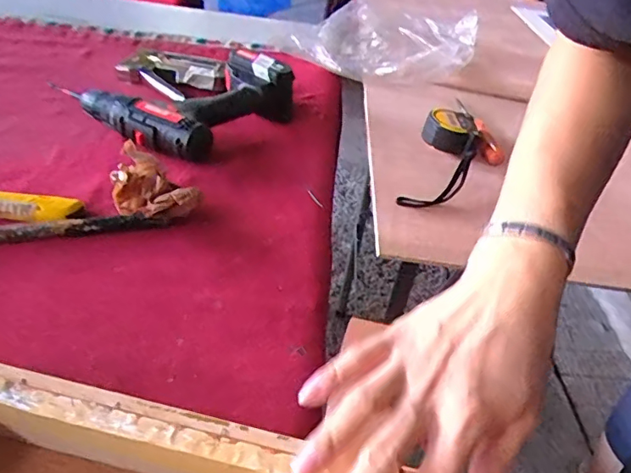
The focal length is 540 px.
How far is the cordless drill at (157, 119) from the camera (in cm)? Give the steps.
Edges: (50, 85), (294, 74)
Real span ~ 31.4 cm
Span in the image = sqrt((294 - 50)**2 + (85 - 74)**2) = 244 px
Distance from the camera = focal length * real span / span in the image = 540 * 31.4 / 244 = 69.5 cm
